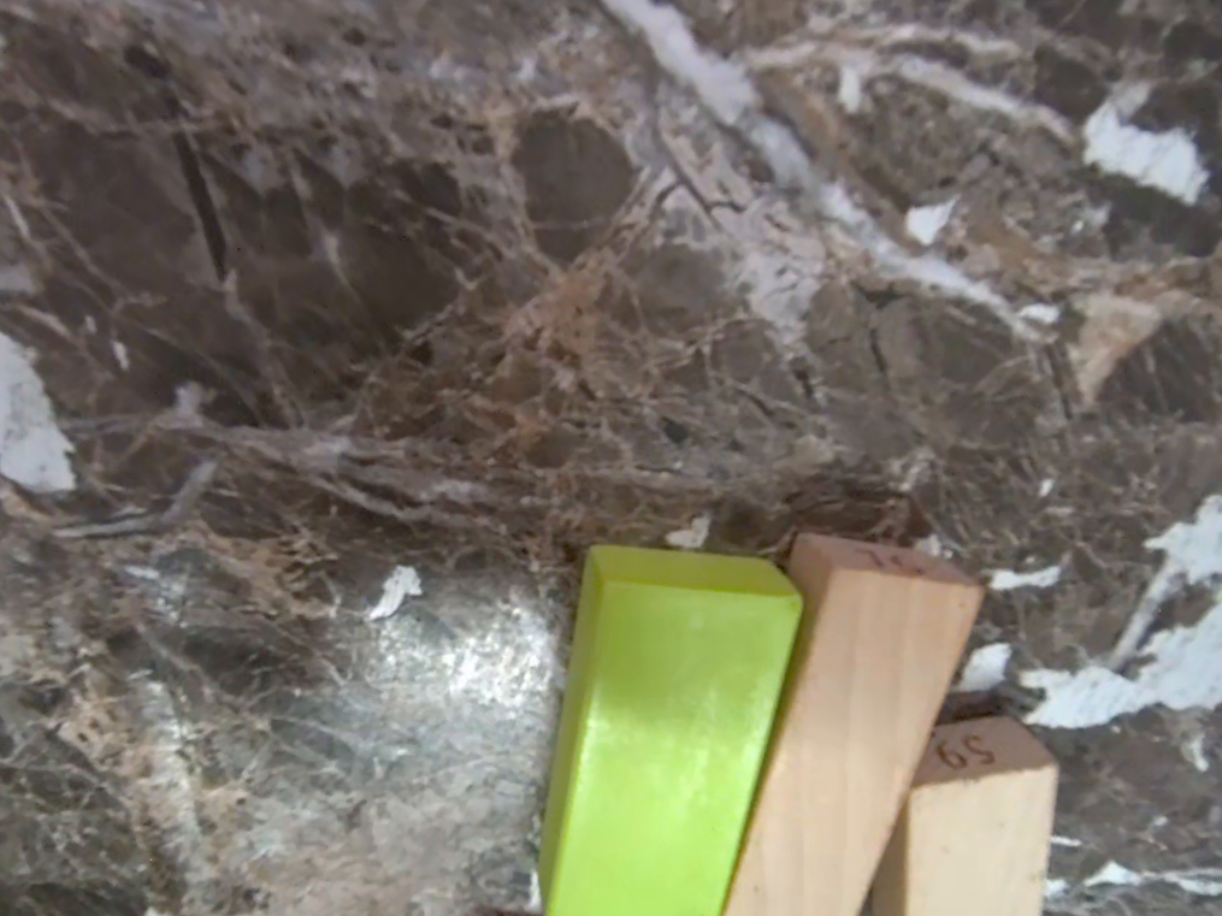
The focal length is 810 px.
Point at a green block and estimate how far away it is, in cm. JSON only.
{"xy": [686, 622], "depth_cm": 11.8}
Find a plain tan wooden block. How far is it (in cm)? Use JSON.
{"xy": [886, 603], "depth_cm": 11.9}
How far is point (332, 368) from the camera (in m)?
0.115
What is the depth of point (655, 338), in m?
0.117
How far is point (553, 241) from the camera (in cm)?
11.2
